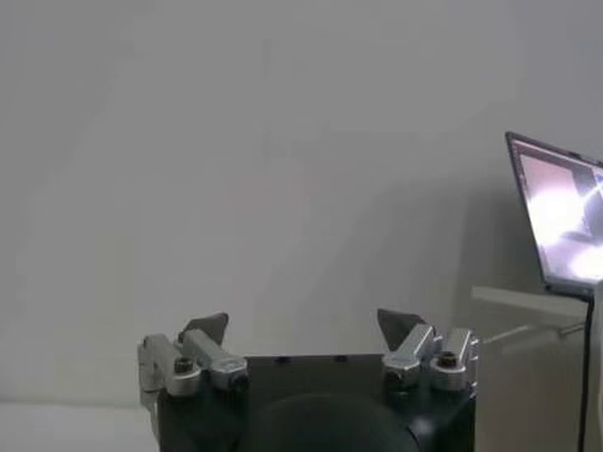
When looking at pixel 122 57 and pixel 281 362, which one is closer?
pixel 281 362

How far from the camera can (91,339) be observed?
20.34 inches

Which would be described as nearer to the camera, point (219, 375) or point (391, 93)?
point (219, 375)

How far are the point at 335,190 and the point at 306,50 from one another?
21.1 cm

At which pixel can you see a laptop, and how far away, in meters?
[598,220], 0.645 meters

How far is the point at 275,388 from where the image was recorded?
0.476ft

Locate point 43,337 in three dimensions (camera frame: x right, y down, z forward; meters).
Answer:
(-0.324, 0.139, 0.501)

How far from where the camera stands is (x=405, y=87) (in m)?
0.656

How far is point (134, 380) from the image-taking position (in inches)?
20.84

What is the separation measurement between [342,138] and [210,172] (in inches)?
8.08

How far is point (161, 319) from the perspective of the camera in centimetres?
54.1

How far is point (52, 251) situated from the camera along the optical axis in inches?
19.95

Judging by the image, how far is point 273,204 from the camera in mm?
588

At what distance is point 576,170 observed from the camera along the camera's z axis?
0.674 metres

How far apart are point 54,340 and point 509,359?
686mm

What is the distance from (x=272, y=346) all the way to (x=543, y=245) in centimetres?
40.2

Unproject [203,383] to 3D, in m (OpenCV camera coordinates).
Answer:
(-0.036, 0.058, 0.147)

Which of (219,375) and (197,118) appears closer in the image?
(219,375)
